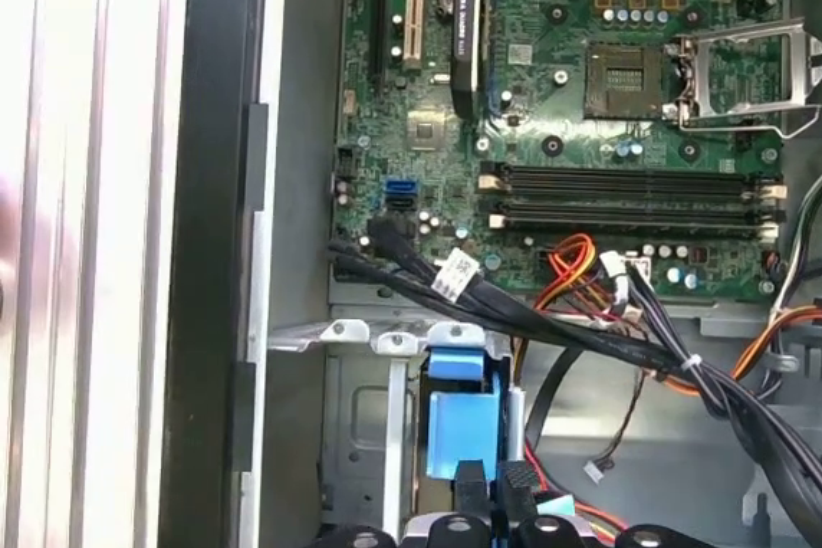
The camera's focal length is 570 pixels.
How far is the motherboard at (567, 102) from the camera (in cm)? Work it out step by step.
Physical size ≈ 23.1 cm
Opposite edges: (341, 93), (775, 111)
Apparent size = √((775 − 341)² + (111 − 93)²) = 434 px
Depth = focal length × physical size ÷ apparent size = 570 × 23.1 ÷ 434 = 30.3 cm
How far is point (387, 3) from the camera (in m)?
0.31
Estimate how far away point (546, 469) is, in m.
0.33
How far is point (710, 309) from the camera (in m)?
0.32
